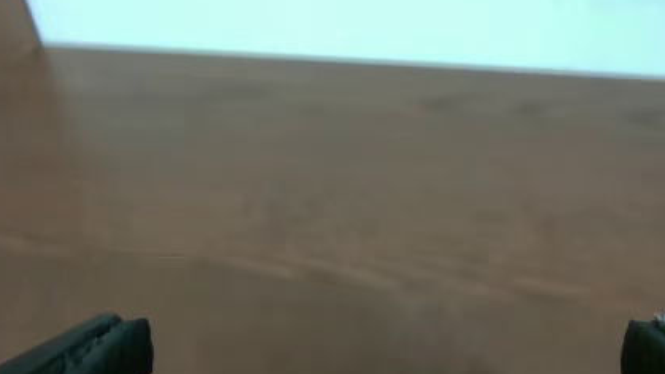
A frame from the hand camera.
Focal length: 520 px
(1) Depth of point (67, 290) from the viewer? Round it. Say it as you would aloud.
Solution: Thirteen inches.
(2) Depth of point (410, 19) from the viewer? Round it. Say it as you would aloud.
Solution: Twenty-three inches.
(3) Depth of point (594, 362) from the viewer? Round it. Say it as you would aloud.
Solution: Ten inches.
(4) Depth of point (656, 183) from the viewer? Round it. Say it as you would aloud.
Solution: Fifteen inches.
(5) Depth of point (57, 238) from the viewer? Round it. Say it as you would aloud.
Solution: Fifteen inches.
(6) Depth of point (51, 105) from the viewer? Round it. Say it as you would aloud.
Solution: Twenty-two inches.
